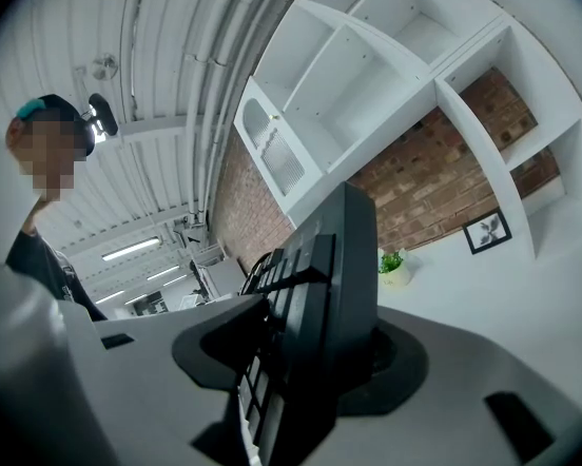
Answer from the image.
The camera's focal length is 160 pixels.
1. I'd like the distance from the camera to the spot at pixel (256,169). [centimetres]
~137.3 cm
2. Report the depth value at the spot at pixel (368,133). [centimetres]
~35.7 cm
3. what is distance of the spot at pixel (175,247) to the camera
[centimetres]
~406.8 cm
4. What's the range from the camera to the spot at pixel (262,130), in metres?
~0.662 m
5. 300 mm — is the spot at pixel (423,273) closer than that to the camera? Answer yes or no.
no
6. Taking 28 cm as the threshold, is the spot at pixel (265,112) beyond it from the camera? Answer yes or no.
yes
